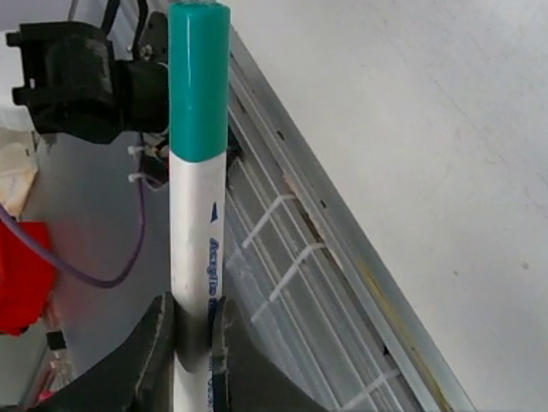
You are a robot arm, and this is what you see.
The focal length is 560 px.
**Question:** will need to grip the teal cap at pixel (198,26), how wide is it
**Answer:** around 1.2 cm

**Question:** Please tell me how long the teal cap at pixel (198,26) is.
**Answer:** around 3.1 cm

